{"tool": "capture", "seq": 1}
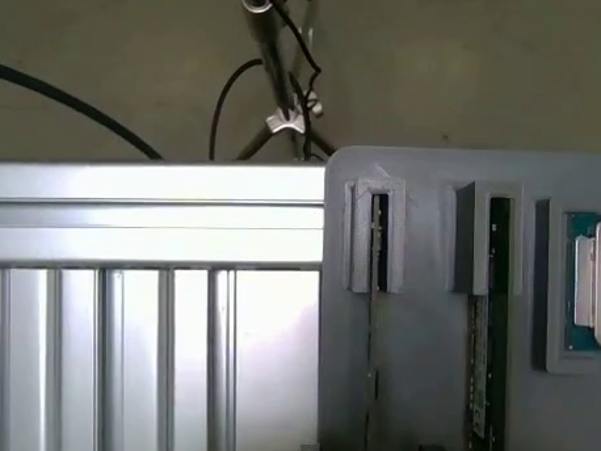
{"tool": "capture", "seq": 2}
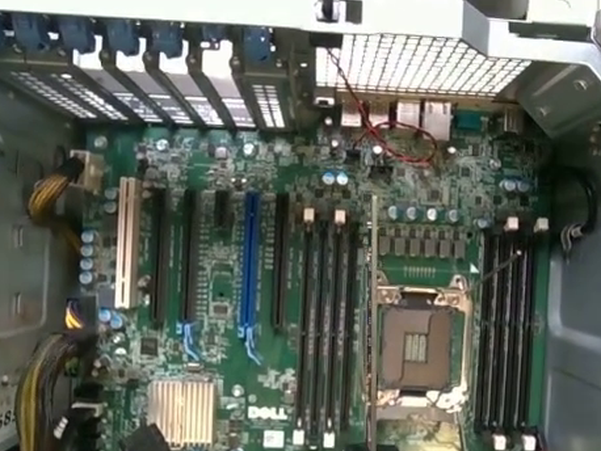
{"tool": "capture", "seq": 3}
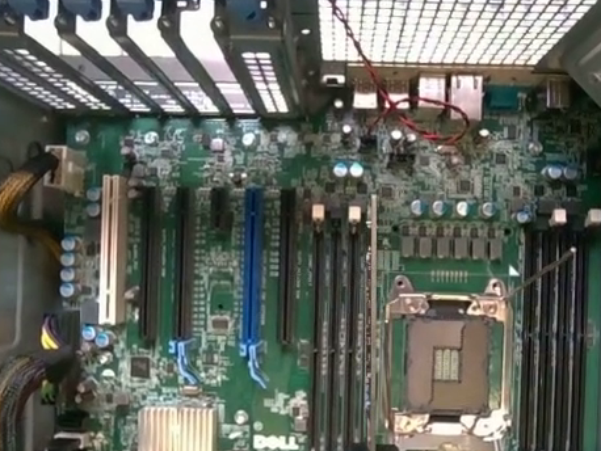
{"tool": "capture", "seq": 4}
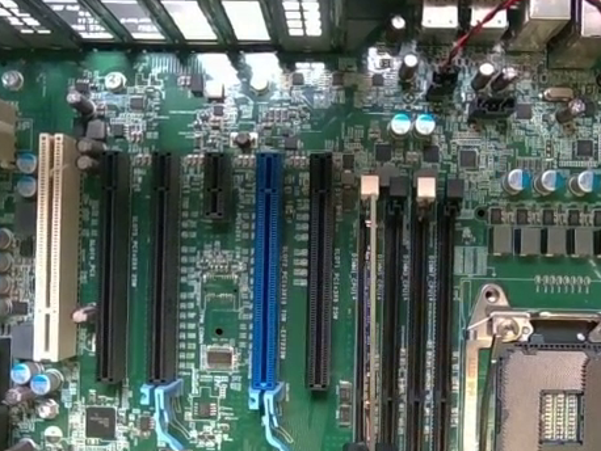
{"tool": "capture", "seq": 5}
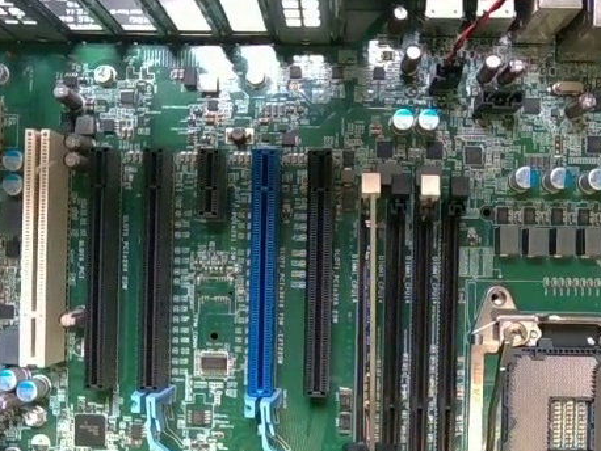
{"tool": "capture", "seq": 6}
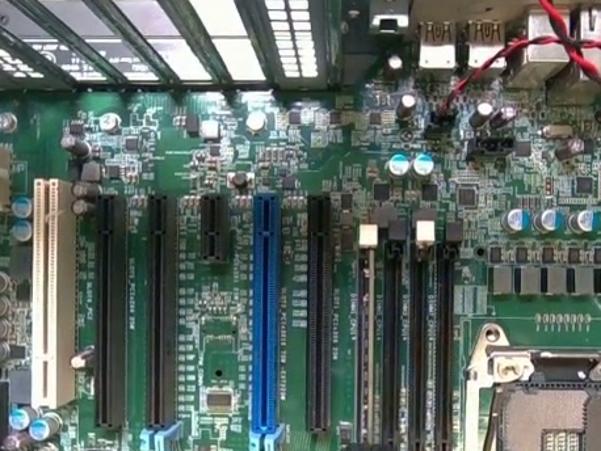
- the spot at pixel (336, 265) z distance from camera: 20.3 cm
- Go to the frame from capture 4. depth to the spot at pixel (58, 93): 21.9 cm
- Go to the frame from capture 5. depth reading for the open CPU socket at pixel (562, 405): 18.3 cm
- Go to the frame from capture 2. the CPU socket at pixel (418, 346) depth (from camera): 34.8 cm
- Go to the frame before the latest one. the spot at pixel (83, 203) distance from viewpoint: 20.4 cm
